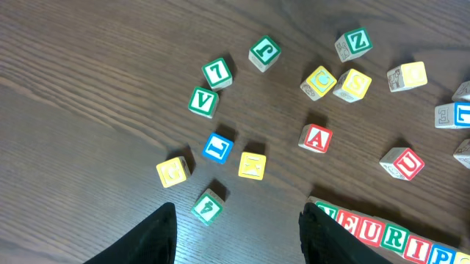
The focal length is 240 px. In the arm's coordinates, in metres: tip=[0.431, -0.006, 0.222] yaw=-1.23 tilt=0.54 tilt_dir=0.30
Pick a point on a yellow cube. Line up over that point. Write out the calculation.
Yellow cube: pixel (250, 169)
Going straight down, the gripper lands at: (231, 171)
Offset right in the picture ≈ 0.024 m
Offset up in the picture ≈ 0.004 m
Picture right, in the arm's axes = (cos(yaw), sin(yaw)) = (cos(-1.23), sin(-1.23)) = (0.334, -0.942)
Picture up, in the arm's axes = (-sin(yaw), cos(yaw)) = (0.942, 0.334)
Move = offset right × picture right + offset up × picture up = 0.024 × (0.334, -0.942) + 0.004 × (0.942, 0.334) = (0.012, -0.021) m
Goal = tip + move = (0.431, -0.006) + (0.012, -0.021) = (0.443, -0.027) m
Length of the move = √(0.012² + (-0.021)²) = 0.024 m
Lined up to begin with (within 0.02 m)? 0.024 ≥ 0.02, so no
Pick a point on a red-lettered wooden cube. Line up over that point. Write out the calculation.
Red-lettered wooden cube: pixel (316, 136)
Going straight down, the gripper lands at: (231, 171)
Offset right in the picture ≈ 0.104 m
Offset up in the picture ≈ 0.046 m
Picture right, in the arm's axes = (cos(yaw), sin(yaw)) = (cos(-1.23), sin(-1.23)) = (0.334, -0.942)
Picture up, in the arm's axes = (-sin(yaw), cos(yaw)) = (0.942, 0.334)
Move = offset right × picture right + offset up × picture up = 0.104 × (0.334, -0.942) + 0.046 × (0.942, 0.334) = (0.078, -0.083) m
Goal = tip + move = (0.431, -0.006) + (0.078, -0.083) = (0.509, -0.089) m
Length of the move = √(0.078² + (-0.083)²) = 0.114 m
Lined up to begin with (within 0.02 m)? 0.114 ≥ 0.02, so no
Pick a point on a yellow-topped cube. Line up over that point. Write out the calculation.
Yellow-topped cube: pixel (319, 83)
Going straight down, the gripper lands at: (231, 171)
Offset right in the picture ≈ 0.108 m
Offset up in the picture ≈ 0.111 m
Picture right, in the arm's axes = (cos(yaw), sin(yaw)) = (cos(-1.23), sin(-1.23)) = (0.334, -0.942)
Picture up, in the arm's axes = (-sin(yaw), cos(yaw)) = (0.942, 0.334)
Move = offset right × picture right + offset up × picture up = 0.108 × (0.334, -0.942) + 0.111 × (0.942, 0.334) = (0.141, -0.065) m
Goal = tip + move = (0.431, -0.006) + (0.141, -0.065) = (0.572, -0.071) m
Length of the move = √(0.141² + (-0.065)²) = 0.155 m
Lined up to begin with (within 0.02 m)? 0.155 ≥ 0.02, so no
